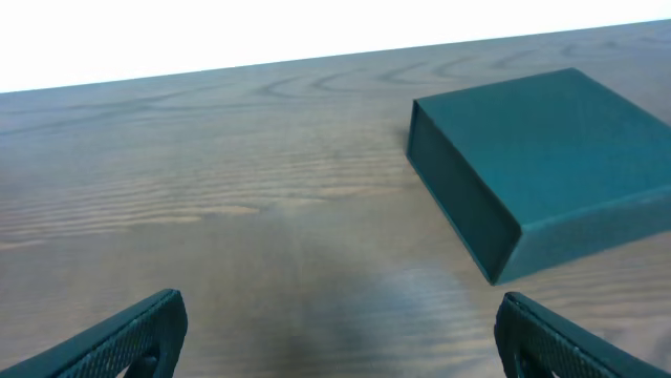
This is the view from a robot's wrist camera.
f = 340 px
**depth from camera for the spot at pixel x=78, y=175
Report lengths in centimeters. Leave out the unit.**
42.1

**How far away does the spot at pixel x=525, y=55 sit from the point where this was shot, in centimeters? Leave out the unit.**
59.2

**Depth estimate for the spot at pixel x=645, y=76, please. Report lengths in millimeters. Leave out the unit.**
529

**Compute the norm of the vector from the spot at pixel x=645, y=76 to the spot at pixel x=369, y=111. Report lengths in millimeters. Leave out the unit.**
443

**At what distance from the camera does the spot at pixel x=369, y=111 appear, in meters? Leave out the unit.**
0.491

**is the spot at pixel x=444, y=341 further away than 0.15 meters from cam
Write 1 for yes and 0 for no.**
1

